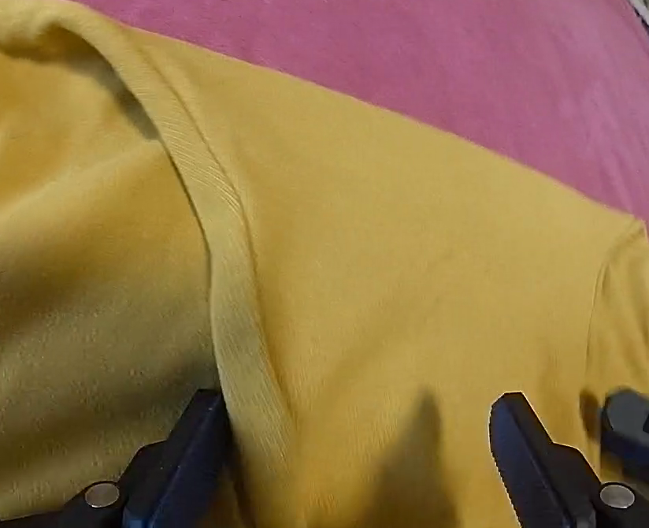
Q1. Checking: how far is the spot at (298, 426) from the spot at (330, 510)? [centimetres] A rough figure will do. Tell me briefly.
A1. About 3 centimeters, straight-line.

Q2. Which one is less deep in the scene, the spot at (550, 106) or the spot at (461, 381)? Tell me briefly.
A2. The spot at (461, 381) is nearer the lens.

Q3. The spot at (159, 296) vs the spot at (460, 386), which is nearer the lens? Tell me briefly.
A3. The spot at (159, 296) is closest.

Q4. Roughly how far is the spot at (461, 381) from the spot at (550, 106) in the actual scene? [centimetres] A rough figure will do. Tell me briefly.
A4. 28 centimeters or so.

